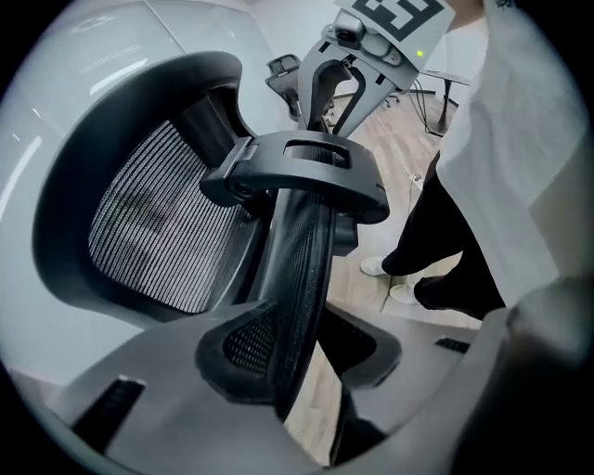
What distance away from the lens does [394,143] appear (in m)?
1.18

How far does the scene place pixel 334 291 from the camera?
857mm

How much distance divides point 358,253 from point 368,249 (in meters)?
0.08

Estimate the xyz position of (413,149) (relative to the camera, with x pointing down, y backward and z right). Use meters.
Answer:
(-0.893, -1.063, 1.196)

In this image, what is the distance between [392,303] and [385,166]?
1.16m

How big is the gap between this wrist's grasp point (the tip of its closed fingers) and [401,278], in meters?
0.91

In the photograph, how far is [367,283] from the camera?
802mm

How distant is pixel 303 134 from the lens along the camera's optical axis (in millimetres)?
103

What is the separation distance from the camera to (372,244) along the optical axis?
889mm

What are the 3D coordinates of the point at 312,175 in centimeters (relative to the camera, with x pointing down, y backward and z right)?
(-4.0, -8.9, 1.0)

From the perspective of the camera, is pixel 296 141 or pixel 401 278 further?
pixel 401 278

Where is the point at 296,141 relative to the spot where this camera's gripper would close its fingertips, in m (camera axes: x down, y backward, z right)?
(-0.132, 0.007, -0.009)

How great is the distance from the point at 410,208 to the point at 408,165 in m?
0.50

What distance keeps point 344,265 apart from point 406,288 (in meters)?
0.42

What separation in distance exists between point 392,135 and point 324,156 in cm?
191.9

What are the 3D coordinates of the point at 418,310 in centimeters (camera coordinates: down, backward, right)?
(43.2, -60.5, 69.8)

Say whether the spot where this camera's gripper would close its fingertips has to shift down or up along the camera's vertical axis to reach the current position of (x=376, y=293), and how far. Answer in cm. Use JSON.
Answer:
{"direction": "down", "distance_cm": 29.8}

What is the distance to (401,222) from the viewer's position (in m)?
0.87

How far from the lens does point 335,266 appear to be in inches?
36.41

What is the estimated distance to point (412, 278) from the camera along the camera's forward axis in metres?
0.69

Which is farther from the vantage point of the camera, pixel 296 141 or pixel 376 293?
pixel 376 293

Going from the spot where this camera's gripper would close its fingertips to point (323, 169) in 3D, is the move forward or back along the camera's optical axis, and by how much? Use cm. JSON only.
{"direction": "back", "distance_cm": 2.0}

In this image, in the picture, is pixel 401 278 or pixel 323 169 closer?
pixel 323 169

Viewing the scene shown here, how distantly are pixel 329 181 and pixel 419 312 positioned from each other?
975mm

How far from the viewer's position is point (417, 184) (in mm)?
894
